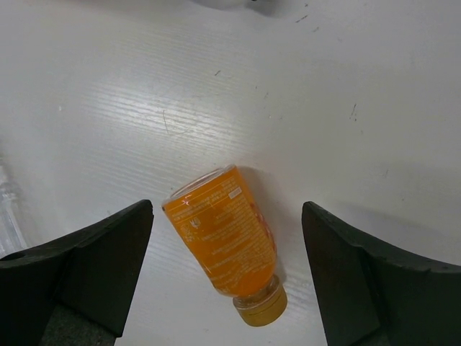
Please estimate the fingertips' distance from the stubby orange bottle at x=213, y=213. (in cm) Around 3.5cm to the stubby orange bottle at x=213, y=213.
